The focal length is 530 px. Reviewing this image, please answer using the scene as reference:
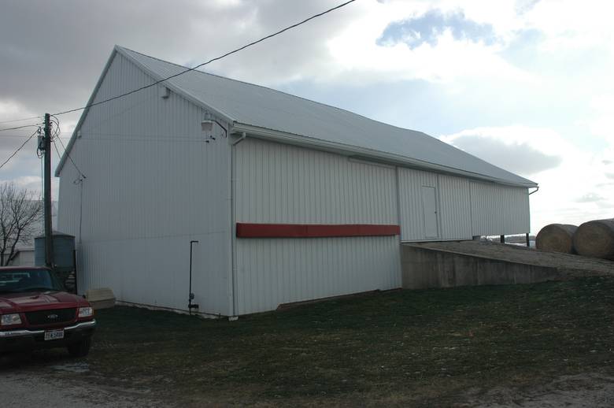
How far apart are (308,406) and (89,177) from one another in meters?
16.5

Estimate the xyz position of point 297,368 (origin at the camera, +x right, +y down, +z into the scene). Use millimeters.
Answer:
(-144, 2401, 7738)

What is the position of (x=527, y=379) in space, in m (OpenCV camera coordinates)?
(2.60, 2.06, 6.22)

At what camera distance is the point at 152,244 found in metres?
16.1

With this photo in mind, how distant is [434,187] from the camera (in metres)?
21.3

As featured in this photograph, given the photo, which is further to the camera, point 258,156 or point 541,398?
point 258,156

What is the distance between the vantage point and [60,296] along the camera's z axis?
9195mm

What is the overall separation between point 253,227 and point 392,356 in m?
6.36

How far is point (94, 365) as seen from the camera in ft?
28.2

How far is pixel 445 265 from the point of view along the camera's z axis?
17.5 meters

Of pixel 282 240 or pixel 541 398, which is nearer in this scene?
pixel 541 398

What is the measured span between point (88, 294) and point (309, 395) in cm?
1223

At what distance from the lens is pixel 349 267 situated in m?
16.9

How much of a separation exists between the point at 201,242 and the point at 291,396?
8334mm

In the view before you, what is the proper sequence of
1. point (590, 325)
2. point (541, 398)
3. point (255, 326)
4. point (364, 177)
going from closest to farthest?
1. point (541, 398)
2. point (590, 325)
3. point (255, 326)
4. point (364, 177)

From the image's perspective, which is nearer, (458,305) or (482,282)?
(458,305)

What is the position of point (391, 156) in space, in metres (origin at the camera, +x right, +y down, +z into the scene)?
(2.93, -1.65, 18.33)

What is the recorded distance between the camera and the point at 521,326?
9.73 meters

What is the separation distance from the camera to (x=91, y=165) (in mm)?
19734

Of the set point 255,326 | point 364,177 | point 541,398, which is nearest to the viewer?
point 541,398

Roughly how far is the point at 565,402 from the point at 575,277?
9.98m

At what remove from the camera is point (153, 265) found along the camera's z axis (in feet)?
52.4

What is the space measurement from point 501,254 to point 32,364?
14.8 metres
